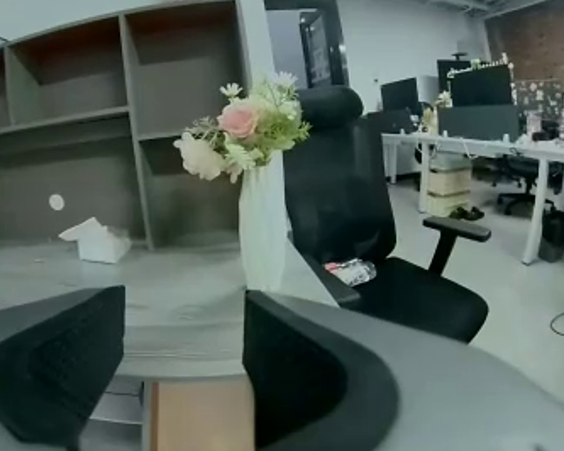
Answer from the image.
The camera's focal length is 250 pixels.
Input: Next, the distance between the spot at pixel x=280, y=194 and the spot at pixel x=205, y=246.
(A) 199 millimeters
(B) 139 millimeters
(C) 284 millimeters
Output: (C)
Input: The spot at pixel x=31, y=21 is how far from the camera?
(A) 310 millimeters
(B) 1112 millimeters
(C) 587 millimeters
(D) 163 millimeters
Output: (A)
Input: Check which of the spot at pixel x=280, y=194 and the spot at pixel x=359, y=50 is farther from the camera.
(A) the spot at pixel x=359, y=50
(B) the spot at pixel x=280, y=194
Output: (A)
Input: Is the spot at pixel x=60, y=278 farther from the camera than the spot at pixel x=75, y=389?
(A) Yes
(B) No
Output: (A)
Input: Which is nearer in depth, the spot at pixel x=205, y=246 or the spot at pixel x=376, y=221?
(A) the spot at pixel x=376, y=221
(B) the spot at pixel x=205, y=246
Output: (B)
